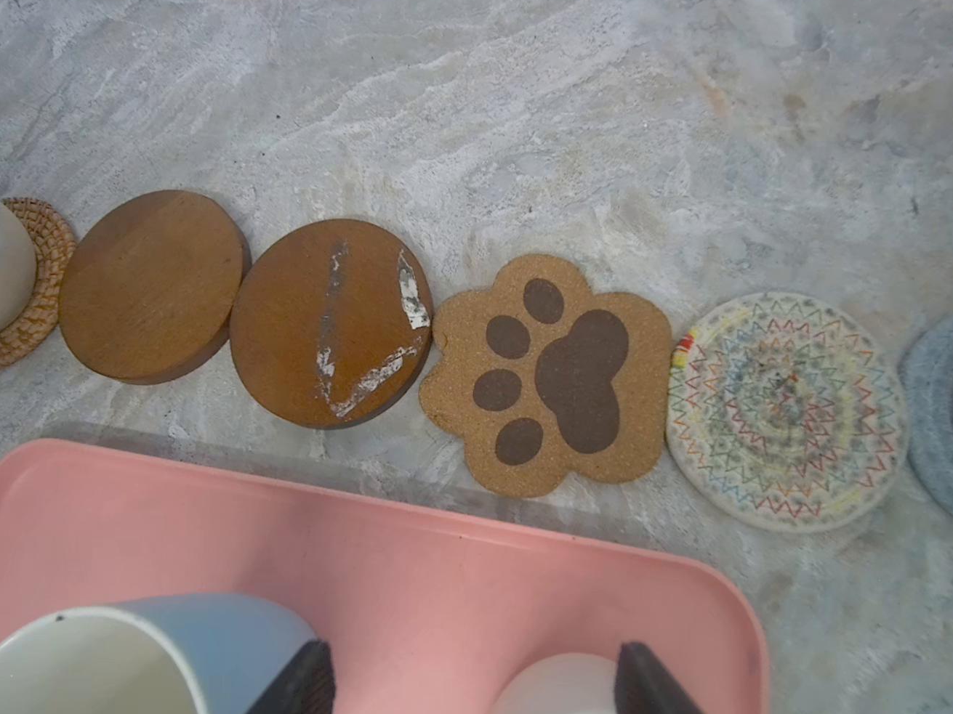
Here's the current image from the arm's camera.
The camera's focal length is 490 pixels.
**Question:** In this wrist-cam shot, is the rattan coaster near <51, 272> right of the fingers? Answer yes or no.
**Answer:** No.

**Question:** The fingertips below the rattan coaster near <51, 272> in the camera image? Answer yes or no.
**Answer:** Yes.

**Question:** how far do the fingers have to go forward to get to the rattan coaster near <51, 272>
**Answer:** 22.9 cm.

